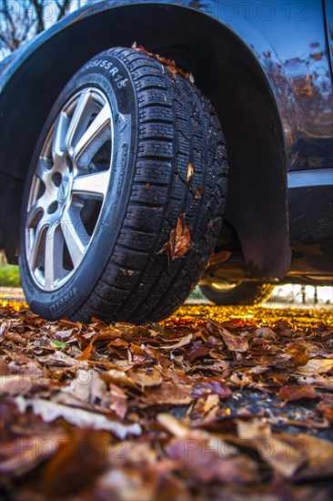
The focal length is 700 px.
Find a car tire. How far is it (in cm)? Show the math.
Pixel: (120, 193)
Endpoints: (90, 319), (156, 59)
Apparent size = √((156 − 90)² + (319 − 59)²) = 268 px
Actual size ≈ 52.1 cm
Depth = focal length × actual size / apparent size = 700 × 52.1 / 268 = 136.1 cm
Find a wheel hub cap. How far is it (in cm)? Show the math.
Pixel: (69, 189)
Endpoints: (45, 291), (93, 88)
Apparent size = √((93 − 45)² + (291 − 88)²) = 209 px
Actual size ≈ 46.1 cm
Depth = focal length × actual size / apparent size = 700 × 46.1 / 209 = 154.4 cm
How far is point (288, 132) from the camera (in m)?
1.28
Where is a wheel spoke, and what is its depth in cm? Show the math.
Pixel: (53, 256)
Endpoints: (51, 288), (56, 223)
Apparent size = √((56 − 51)² + (288 − 223)²) = 65 px
Actual size ≈ 14.4 cm
Depth = focal length × actual size / apparent size = 700 × 14.4 / 65 = 155.1 cm
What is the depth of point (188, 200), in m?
1.31
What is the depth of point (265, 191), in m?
1.52
